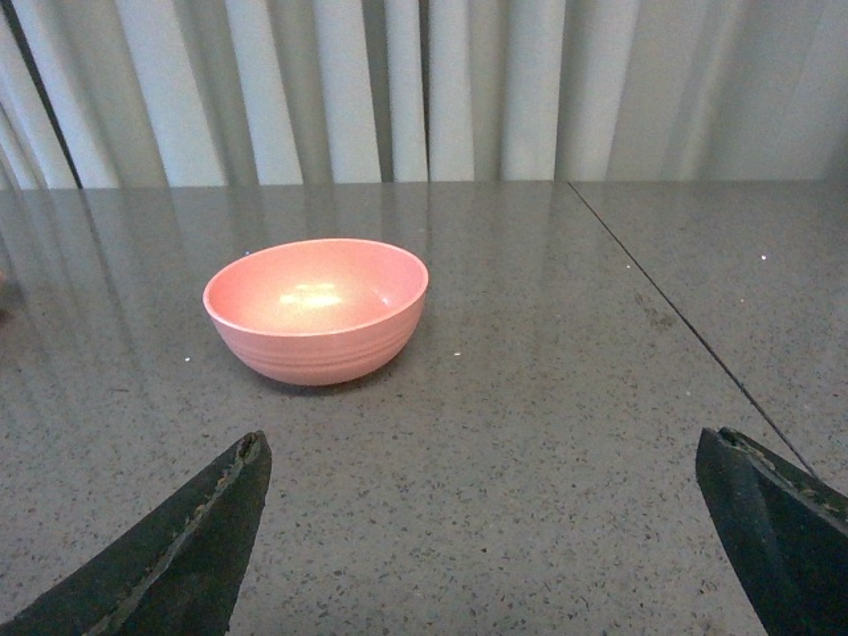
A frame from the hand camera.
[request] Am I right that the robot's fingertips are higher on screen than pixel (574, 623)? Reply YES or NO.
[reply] YES
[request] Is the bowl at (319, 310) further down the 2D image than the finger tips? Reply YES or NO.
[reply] NO
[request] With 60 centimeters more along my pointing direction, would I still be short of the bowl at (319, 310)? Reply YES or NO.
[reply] NO
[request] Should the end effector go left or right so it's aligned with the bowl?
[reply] left
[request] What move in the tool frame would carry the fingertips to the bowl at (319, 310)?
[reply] left: 8.6 centimeters, then down: 11.6 centimeters, then forward: 26.5 centimeters
